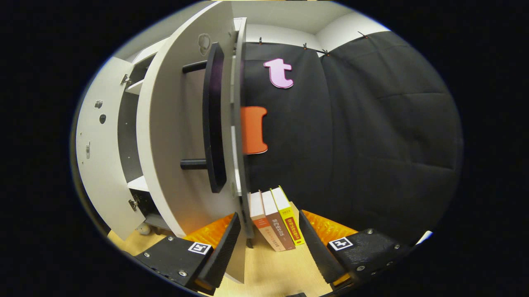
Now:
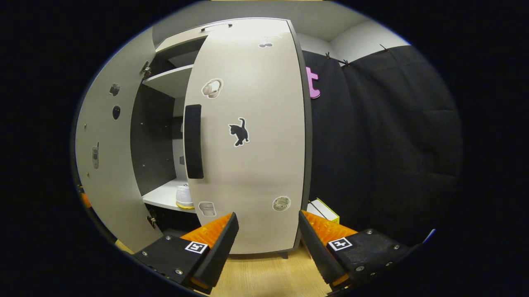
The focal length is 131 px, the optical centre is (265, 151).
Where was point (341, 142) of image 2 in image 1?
[316, 132]
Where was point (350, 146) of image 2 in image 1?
[327, 136]
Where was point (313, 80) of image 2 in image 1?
[285, 70]
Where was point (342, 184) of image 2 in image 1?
[321, 176]
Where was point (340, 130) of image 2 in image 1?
[315, 119]
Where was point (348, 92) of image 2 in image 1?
[325, 80]
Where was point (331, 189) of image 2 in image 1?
[308, 182]
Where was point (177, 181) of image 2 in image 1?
hidden
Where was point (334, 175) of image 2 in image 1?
[310, 166]
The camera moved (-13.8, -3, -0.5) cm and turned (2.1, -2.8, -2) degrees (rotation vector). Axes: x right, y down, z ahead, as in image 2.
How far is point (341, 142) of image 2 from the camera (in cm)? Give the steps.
Same point in image 1: (316, 132)
Lens distortion: too large to triangulate
Depth by eye ≈ 74.6 cm
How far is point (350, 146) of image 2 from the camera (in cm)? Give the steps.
Same point in image 1: (327, 136)
Lens distortion: too large to triangulate
Depth by eye ≈ 75.0 cm
